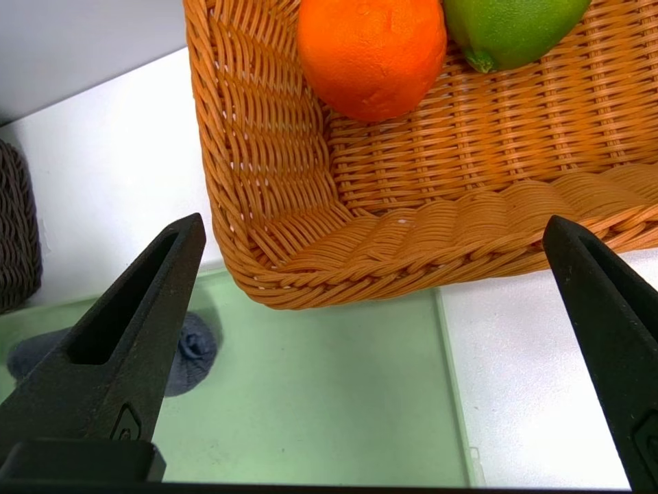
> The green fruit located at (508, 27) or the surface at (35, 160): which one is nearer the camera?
the green fruit located at (508, 27)
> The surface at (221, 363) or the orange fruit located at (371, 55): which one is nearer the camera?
the orange fruit located at (371, 55)
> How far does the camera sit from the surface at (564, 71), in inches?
8.8 inches
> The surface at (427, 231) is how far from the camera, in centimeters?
20.3 centimeters
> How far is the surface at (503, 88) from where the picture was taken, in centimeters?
23.3 centimeters
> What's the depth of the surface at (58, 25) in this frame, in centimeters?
28.0 centimeters
